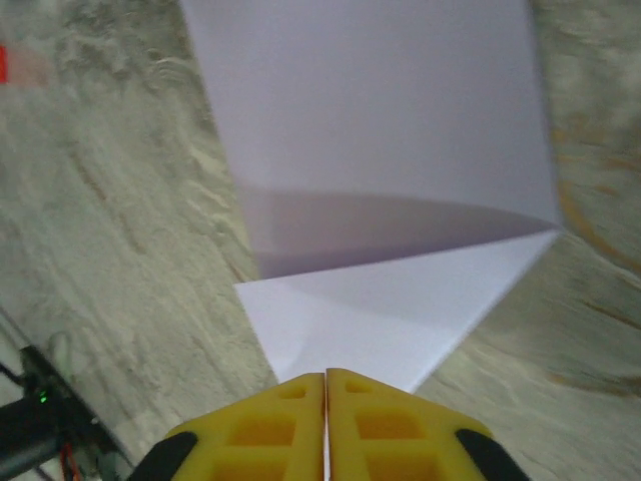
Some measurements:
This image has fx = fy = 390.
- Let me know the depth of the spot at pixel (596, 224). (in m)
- About 0.090 m.
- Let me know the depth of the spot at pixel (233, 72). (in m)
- About 0.159 m.
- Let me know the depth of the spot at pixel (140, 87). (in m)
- About 0.206 m.
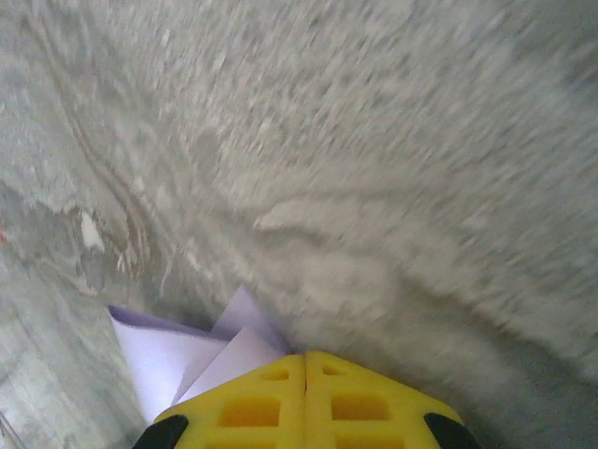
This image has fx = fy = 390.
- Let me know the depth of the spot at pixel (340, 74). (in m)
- About 0.071 m.
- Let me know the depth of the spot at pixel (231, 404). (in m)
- About 0.070 m.
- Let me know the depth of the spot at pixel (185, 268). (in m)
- About 0.123 m.
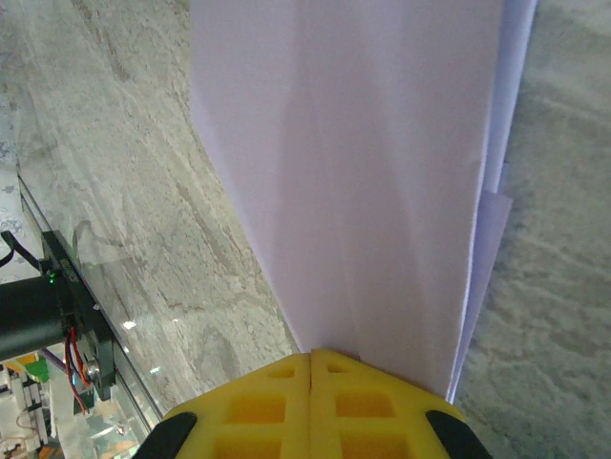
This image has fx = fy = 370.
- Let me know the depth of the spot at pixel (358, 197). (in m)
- About 0.073 m.
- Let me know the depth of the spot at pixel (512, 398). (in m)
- About 0.061 m.
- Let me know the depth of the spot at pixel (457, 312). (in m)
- About 0.064 m.
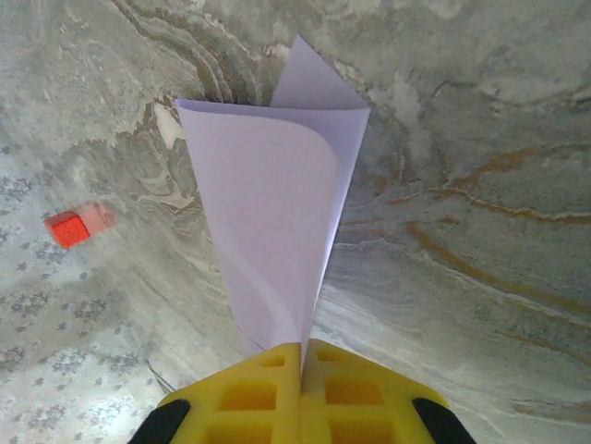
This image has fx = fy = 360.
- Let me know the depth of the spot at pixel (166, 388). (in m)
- About 0.628 m.
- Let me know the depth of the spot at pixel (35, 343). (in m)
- About 0.568 m.
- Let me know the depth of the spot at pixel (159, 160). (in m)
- About 0.166 m.
